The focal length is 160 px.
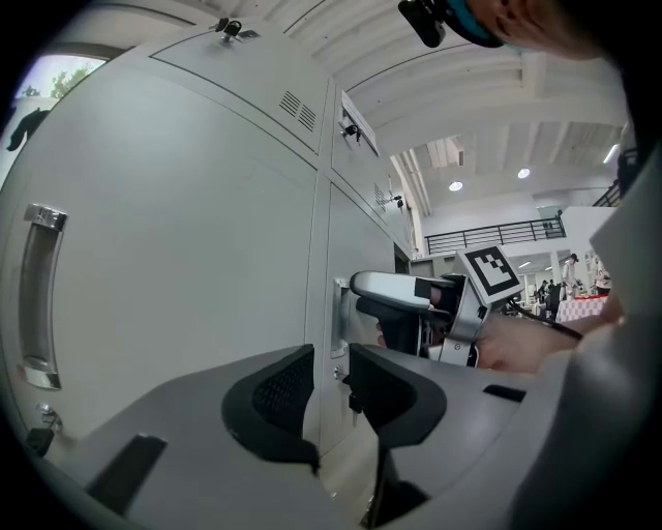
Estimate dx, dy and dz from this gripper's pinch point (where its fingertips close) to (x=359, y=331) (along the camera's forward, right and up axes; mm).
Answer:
(123, 40, -52)

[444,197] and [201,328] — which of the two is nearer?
[201,328]

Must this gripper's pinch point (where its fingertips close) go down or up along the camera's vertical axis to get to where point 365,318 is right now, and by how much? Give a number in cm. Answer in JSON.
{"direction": "down", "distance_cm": 3.7}

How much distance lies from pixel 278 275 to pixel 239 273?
36 millimetres

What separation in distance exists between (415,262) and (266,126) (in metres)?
0.659

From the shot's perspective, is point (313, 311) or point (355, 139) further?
point (355, 139)

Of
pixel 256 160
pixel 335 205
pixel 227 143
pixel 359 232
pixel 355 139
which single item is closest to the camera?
pixel 227 143

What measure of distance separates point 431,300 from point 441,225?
7.113m

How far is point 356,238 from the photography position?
10.29 inches

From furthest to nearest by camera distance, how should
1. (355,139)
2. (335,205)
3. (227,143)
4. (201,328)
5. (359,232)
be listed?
(355,139)
(359,232)
(335,205)
(227,143)
(201,328)

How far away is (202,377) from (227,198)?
4.79 inches

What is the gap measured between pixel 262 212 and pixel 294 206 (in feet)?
0.137

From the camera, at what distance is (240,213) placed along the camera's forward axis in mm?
116

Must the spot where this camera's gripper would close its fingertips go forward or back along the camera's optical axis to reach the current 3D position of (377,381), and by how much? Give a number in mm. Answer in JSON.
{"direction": "back", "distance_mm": 40}

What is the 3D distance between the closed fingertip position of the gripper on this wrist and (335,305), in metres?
0.087

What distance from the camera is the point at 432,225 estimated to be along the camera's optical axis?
567.2 centimetres

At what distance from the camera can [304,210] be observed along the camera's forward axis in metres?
0.174

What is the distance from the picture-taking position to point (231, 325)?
10.1 cm

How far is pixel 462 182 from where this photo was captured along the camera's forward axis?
4.220m

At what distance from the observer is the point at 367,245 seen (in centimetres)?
29.4

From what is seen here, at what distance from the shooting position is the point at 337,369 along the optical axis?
183 millimetres

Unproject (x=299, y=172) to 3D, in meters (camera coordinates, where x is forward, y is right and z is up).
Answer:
(0.174, -0.036, 0.114)

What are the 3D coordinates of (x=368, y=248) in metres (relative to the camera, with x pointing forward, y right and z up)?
(0.295, 0.076, 0.031)

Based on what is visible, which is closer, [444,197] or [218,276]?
[218,276]

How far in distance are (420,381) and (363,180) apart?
0.371 metres

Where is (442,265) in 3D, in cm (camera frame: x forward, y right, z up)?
(52.8, 43.6, -0.2)

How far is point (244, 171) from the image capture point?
120 millimetres
